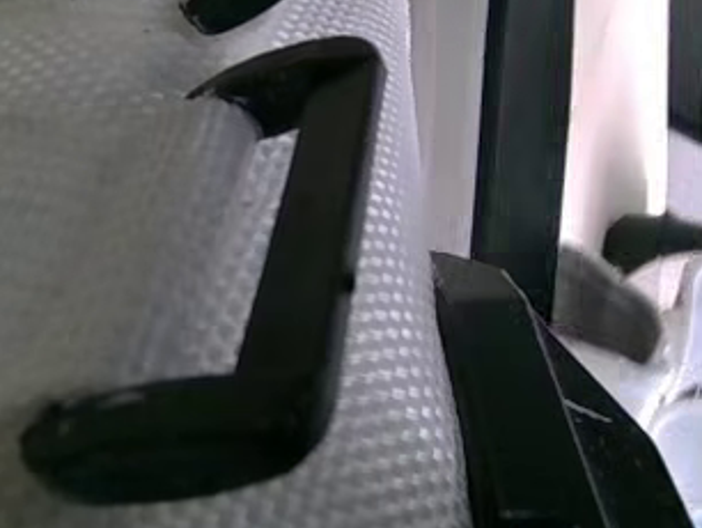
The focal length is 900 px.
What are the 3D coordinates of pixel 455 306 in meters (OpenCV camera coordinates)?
(0.009, 0.004, 0.076)

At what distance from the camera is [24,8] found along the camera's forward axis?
0.08 meters

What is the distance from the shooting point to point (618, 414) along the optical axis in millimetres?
71

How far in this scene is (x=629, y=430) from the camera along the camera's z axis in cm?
7.0

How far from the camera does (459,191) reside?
19.0 cm

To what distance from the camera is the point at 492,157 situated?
0.20 m

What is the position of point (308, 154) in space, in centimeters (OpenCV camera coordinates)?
(-0.3, -0.7, 6.1)

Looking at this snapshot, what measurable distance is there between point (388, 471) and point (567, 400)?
0.02m

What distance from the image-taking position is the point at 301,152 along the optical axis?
0.202 ft

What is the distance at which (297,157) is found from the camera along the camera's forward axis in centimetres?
6.1

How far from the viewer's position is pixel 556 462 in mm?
61

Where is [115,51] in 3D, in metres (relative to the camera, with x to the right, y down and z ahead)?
(-0.020, -0.018, 0.073)

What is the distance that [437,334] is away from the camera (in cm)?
7.0
